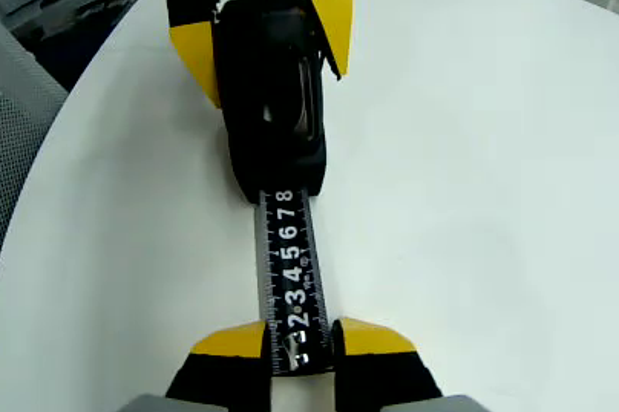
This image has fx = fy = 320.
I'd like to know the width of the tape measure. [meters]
about 0.023 m
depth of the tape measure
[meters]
about 0.116 m
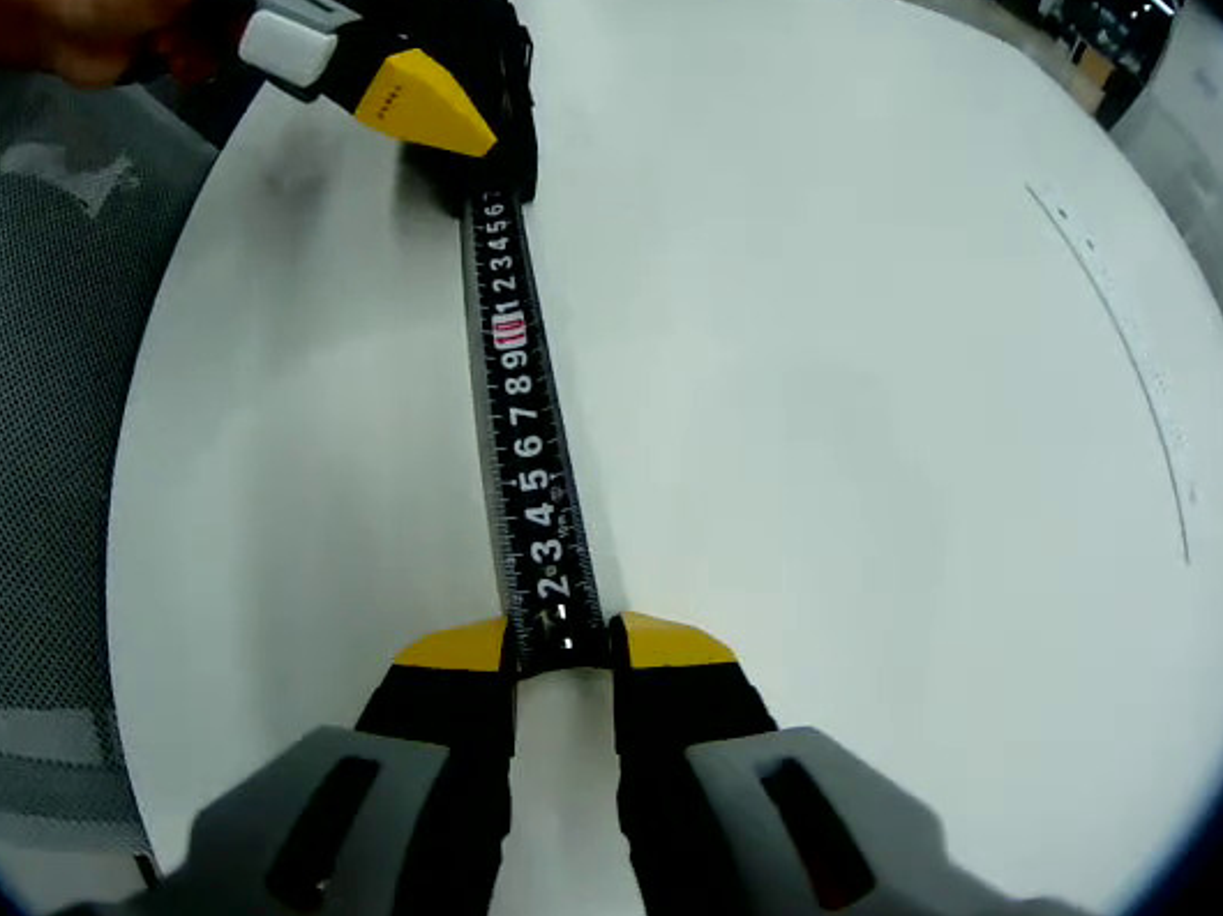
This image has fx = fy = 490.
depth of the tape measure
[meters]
about 0.111 m
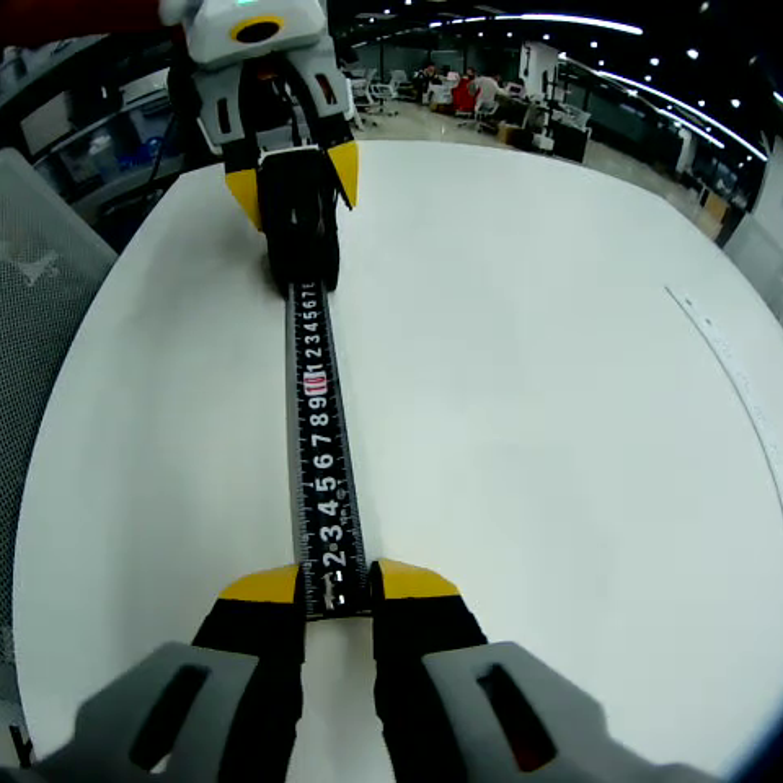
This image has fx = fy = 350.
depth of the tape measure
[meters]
about 0.113 m
